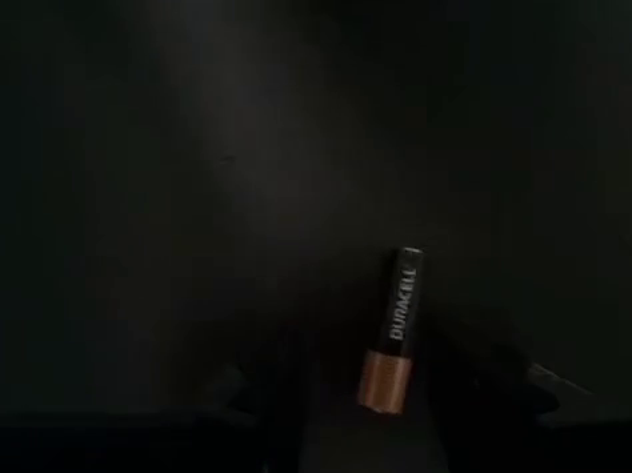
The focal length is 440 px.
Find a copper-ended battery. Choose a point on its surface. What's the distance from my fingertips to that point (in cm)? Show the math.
Where the fingertips would meet: at (367, 316), depth ≈ 10.9 cm
Copper-ended battery: at (391, 348), depth ≈ 13.9 cm
Ahead = object depth - fingertip depth = 13.9 - 10.9 = 3.0 cm
Right of the fingertips ≈ 1.1 cm
Down from the fingertips ≈ 1.5 cm
Total distance = sqrt(ahead^2 + right^2 + down^2) = sqrt(3.0^2 + 1.1^2 + 1.5^2) = 3.5 cm
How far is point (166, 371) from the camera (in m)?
0.148
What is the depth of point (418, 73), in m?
0.153
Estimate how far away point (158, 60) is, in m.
0.157
